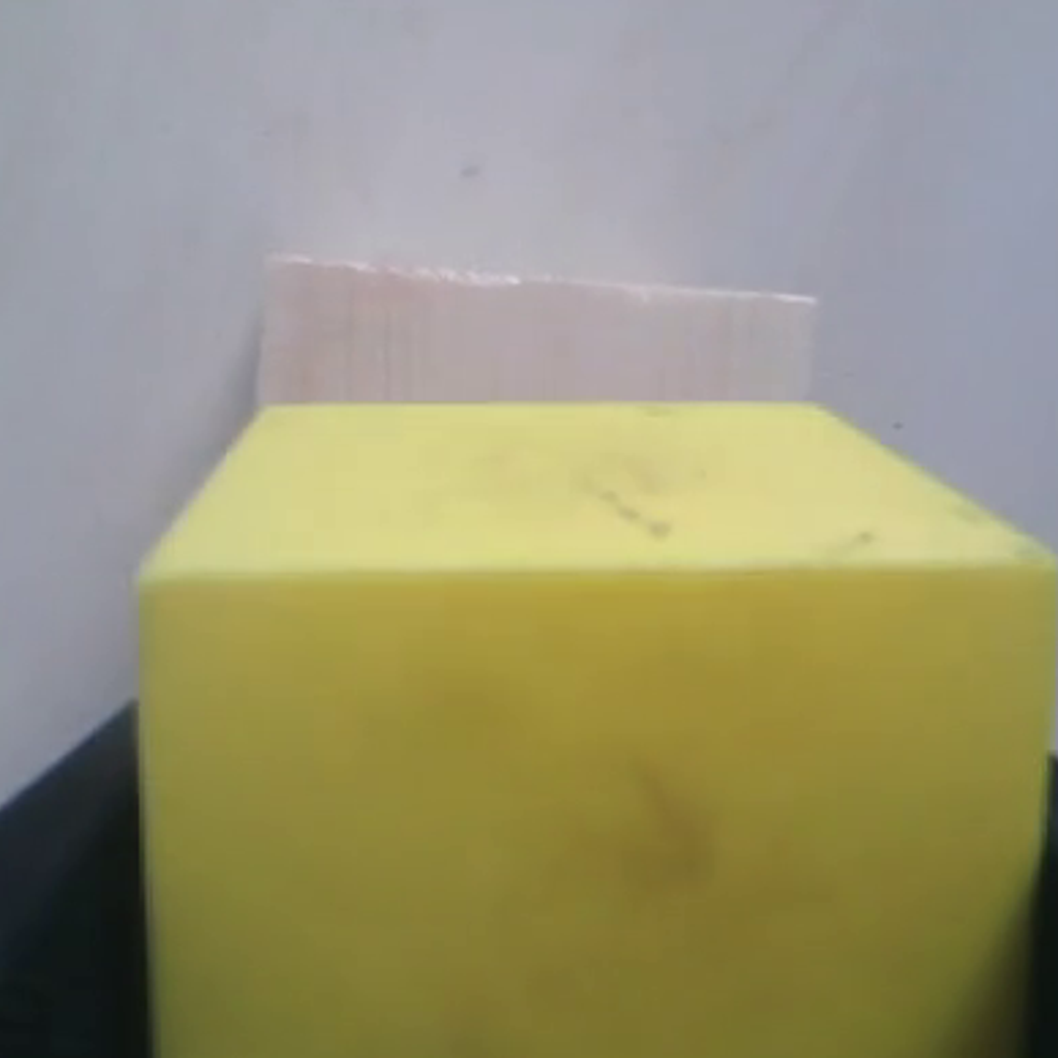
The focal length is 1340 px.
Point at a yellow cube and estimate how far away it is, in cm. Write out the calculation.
Location: (595, 745)
Opposite edges: (143, 773), (1045, 773)
Span in the image = 1045 - 143 = 902 px
Real span ≈ 6.0 cm
Depth = focal length · real span / span in the image = 1340 · 6.0 / 902 = 8.9 cm
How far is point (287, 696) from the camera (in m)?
0.085
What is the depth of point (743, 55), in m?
0.271
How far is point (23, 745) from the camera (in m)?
0.261
